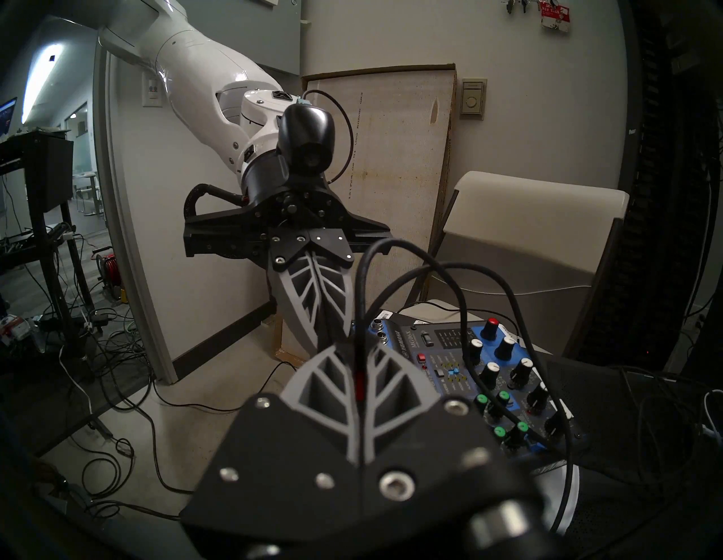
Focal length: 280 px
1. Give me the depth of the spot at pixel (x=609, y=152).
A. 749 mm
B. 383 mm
A.
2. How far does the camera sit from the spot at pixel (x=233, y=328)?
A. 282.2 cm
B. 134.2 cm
B.
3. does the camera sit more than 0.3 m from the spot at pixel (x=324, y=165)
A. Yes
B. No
B.
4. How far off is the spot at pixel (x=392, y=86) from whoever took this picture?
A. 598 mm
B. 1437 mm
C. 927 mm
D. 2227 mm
C.
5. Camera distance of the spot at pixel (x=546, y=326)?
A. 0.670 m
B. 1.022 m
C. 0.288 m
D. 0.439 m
B.
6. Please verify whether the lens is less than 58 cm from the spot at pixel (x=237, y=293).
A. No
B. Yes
A.
